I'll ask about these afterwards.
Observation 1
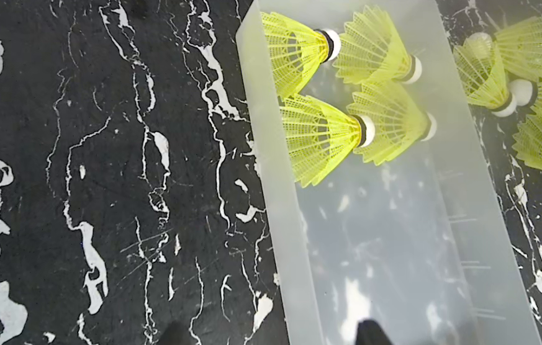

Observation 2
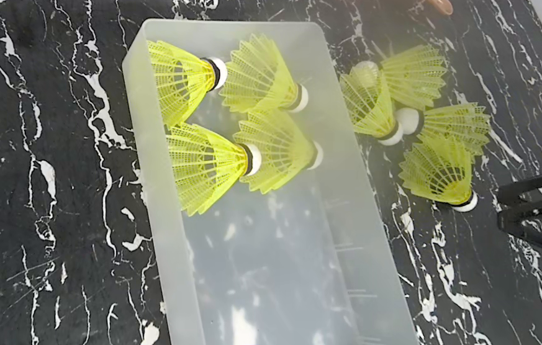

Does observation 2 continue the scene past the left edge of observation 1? no
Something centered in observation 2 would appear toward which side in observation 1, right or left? right
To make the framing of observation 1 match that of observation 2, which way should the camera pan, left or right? right
